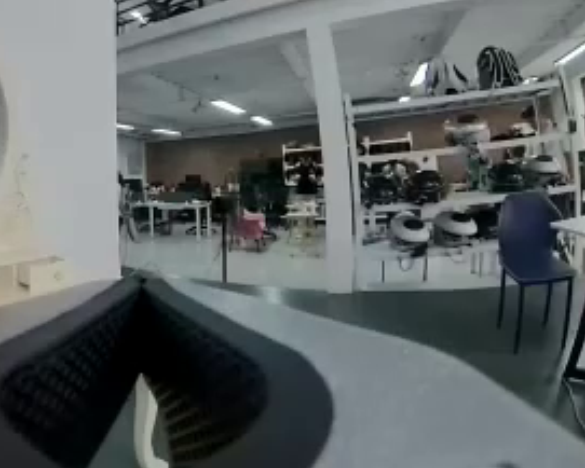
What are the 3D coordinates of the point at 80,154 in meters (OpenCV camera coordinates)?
(-0.822, -0.285, 1.090)

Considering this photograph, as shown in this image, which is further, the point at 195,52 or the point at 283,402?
the point at 195,52

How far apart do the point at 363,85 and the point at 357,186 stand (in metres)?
2.24

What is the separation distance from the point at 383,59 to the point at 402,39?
0.55 meters

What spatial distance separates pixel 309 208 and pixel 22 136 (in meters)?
5.09

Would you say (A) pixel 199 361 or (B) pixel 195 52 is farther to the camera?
(B) pixel 195 52

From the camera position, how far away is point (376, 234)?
3335mm

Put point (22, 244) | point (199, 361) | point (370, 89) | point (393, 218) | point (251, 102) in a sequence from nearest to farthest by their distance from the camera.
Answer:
1. point (199, 361)
2. point (22, 244)
3. point (393, 218)
4. point (370, 89)
5. point (251, 102)

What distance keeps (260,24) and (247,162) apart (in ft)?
10.81

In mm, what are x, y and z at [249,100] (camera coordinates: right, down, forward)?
(-604, -2153, 5137)

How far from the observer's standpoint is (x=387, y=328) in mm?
2450

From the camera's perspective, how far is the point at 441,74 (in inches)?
108.30

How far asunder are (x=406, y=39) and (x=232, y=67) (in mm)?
2119

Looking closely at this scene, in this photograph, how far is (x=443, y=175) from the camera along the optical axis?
2.94m

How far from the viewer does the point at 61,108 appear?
943mm

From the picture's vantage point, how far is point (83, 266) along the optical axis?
1.17m

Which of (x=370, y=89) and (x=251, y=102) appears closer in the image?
(x=370, y=89)

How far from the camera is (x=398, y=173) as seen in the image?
10.143ft

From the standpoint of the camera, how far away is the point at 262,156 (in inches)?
230.06

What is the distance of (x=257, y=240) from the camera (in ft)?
18.41

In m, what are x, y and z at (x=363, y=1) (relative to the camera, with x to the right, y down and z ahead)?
(0.763, -1.860, 2.480)

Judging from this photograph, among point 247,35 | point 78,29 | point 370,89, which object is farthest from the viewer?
point 370,89

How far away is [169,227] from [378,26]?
4720 millimetres
